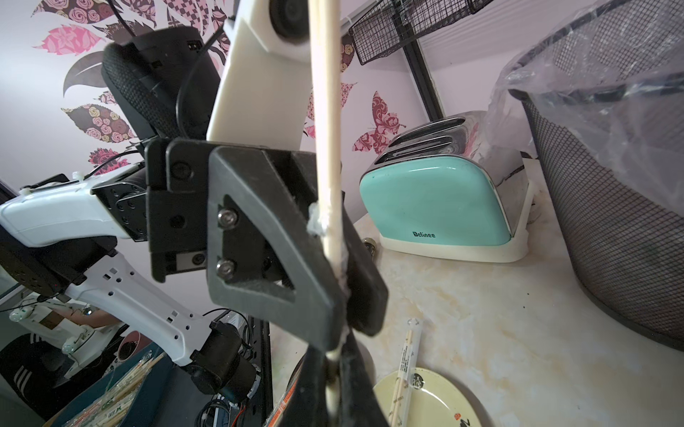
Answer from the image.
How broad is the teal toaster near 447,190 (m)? Looks like 0.303 metres.
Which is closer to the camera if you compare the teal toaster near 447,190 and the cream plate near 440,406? I'd say the cream plate.
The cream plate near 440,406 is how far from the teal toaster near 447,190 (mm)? About 265 millimetres.
